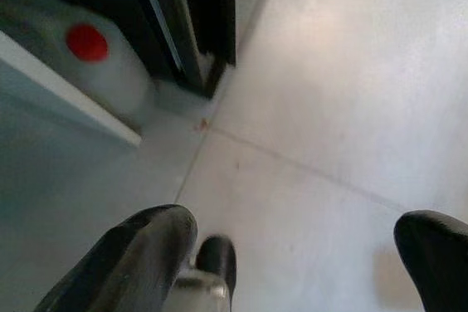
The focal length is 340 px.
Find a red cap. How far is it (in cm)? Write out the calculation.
Pixel: (91, 52)
Edges: (75, 55), (99, 31)
Span in pixels = √((99 − 75)² + (55 − 31)²) = 34 px
Real span ≈ 4.2 cm
Distance = focal length × real span ÷ span in pixels = 340 × 4.2 ÷ 34 = 42.0 cm
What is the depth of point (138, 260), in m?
0.068
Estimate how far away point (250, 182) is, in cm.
63.9
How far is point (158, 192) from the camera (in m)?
0.628
